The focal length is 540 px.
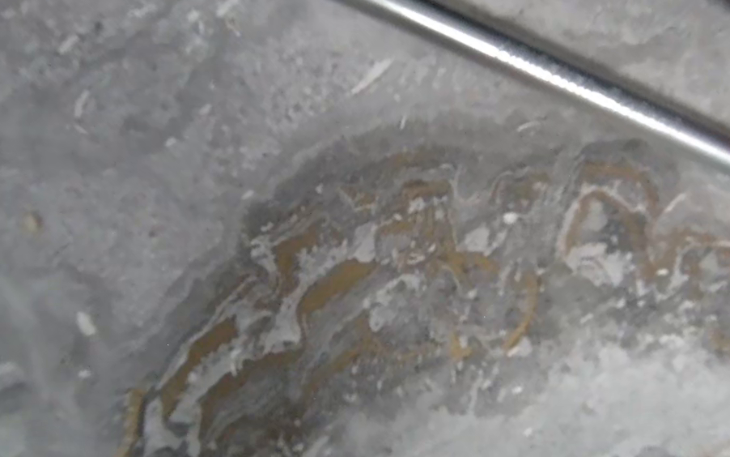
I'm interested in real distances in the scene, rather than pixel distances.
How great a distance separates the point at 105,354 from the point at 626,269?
9.3 cm

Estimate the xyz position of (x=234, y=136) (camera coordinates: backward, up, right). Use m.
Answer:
(-0.090, 0.014, -0.022)

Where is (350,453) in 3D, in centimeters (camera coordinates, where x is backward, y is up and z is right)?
(-9.3, -3.7, -0.3)

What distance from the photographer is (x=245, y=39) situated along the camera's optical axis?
0.298ft

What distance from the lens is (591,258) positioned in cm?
10.0

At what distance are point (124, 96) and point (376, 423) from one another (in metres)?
0.07

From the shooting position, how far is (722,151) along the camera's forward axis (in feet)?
0.32

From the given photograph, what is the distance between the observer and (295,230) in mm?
92

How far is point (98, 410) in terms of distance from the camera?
87 millimetres

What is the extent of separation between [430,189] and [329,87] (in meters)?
0.02

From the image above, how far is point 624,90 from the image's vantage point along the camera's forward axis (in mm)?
98

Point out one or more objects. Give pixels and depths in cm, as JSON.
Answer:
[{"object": "orange-handled screwdriver", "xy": [422, 7], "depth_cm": 9.2}]

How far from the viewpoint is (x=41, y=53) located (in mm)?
86

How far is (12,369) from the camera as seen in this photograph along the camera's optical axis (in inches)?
3.35

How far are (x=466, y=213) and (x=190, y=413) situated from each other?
2.26 inches
